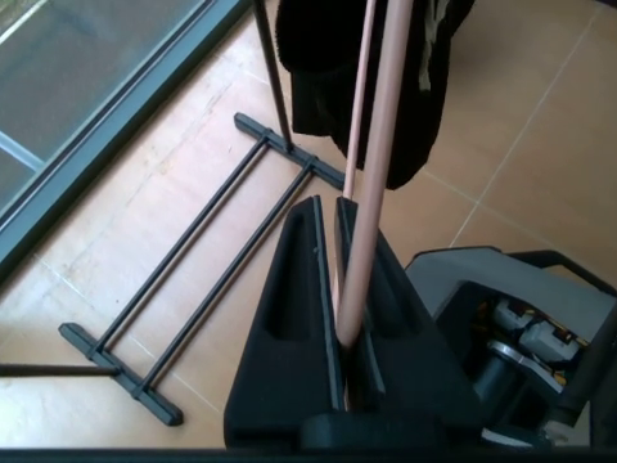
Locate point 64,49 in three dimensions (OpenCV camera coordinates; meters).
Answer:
(-0.622, -0.465, 1.049)

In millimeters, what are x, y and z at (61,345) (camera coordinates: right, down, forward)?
(-652, 300, 1084)

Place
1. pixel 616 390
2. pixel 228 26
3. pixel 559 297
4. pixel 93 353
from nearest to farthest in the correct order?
pixel 616 390 → pixel 559 297 → pixel 93 353 → pixel 228 26

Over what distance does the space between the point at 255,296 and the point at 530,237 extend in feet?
2.47

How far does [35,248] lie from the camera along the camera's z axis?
1189 mm

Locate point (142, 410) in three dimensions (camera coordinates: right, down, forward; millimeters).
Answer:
(-409, 441, 1017)

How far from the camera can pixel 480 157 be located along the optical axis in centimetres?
122.9

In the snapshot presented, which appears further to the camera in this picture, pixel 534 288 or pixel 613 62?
pixel 613 62

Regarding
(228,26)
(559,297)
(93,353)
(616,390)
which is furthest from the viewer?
(228,26)

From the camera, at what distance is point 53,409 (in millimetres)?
1032

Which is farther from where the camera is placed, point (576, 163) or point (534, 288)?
point (576, 163)

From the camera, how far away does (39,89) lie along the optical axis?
1.05 m

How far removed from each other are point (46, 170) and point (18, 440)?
2.355ft

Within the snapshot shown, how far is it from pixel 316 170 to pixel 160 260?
50.4cm

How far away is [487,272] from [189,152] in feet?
2.90

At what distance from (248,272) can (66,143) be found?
0.66 meters

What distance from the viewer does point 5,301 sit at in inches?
44.93

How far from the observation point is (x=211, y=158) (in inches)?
48.92

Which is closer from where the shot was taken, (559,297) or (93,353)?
(559,297)

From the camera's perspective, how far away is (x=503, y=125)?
4.130 ft

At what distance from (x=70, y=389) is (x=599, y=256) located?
55.41 inches

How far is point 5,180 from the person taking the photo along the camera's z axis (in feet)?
3.60

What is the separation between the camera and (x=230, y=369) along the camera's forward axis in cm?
104.9
